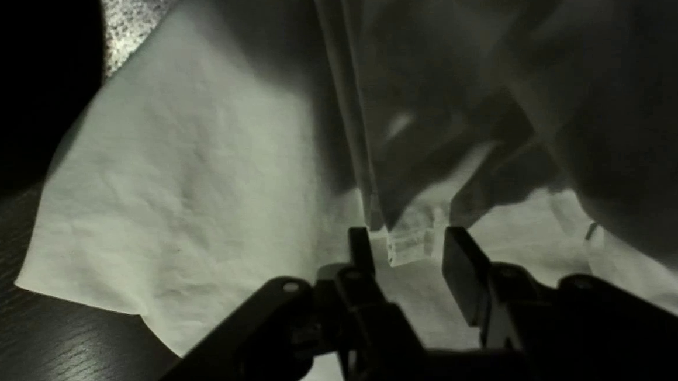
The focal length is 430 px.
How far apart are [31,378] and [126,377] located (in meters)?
0.05

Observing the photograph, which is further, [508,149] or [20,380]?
[20,380]

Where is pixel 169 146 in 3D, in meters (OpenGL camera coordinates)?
(-0.063, 0.016, -0.159)

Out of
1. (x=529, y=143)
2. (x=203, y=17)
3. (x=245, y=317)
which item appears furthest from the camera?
(x=529, y=143)

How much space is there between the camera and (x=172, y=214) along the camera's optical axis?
17.4cm

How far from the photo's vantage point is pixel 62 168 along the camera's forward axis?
0.508 ft

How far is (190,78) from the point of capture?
147 millimetres

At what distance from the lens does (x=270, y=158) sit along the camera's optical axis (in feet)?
0.55

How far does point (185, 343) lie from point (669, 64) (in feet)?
0.77

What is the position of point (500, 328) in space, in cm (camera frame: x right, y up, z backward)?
(4.0, -3.5, -10.7)

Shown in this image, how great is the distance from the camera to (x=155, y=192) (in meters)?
0.17

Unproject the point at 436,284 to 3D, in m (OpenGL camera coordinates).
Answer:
(0.047, -0.046, -0.208)

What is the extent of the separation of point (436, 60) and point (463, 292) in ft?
0.27

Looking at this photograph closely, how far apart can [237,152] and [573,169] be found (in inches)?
5.27

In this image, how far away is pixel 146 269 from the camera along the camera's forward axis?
7.15 inches

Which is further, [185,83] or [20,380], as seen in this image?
[20,380]

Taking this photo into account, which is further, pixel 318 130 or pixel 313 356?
pixel 318 130

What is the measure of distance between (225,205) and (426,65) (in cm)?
9.6

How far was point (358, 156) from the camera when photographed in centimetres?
16.9

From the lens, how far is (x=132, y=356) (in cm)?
23.1

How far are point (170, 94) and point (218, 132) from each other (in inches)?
0.82

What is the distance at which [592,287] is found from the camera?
11.7 centimetres

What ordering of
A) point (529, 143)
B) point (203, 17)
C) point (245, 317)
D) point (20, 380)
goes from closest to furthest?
point (245, 317) < point (203, 17) < point (529, 143) < point (20, 380)
